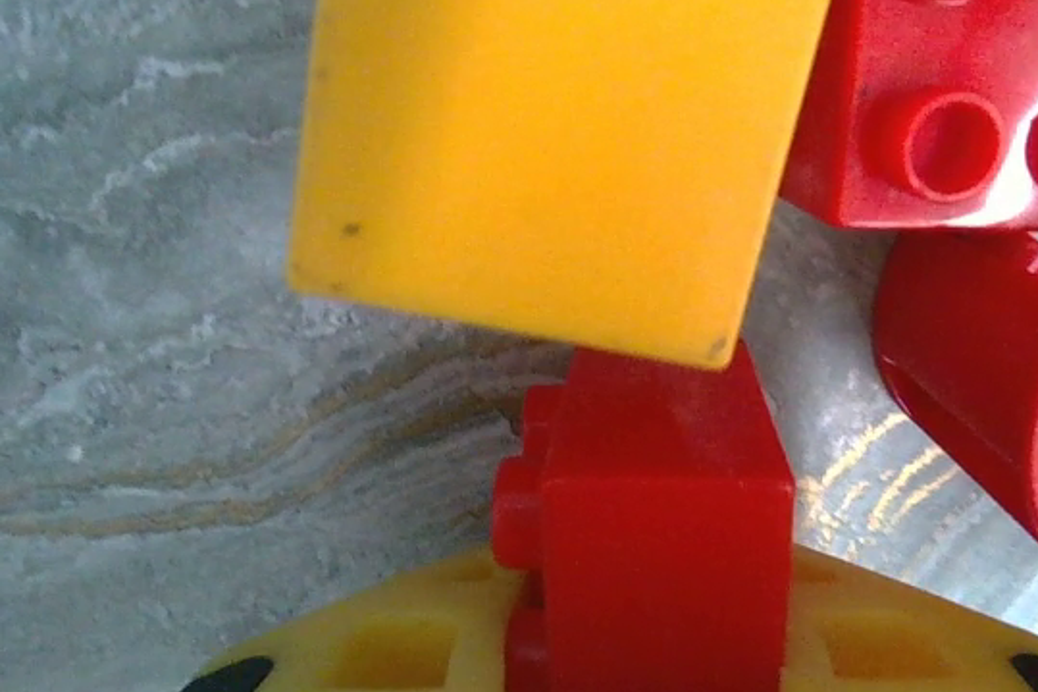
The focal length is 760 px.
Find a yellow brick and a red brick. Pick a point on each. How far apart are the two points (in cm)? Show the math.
Yellow brick: pixel (559, 85), depth ≈ 4.8 cm
Red brick: pixel (655, 548), depth ≈ 6.0 cm
Gap in the image plane ≈ 3.4 cm
Depth gap = 6.0 - 4.8 = 1.2 cm
Distance = √(gap in the image plane² + depth gap²) = √(3.4² + 1.2²) = 3.6 cm
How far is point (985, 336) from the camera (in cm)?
6.7
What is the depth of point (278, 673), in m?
0.06
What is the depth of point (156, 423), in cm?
8.5
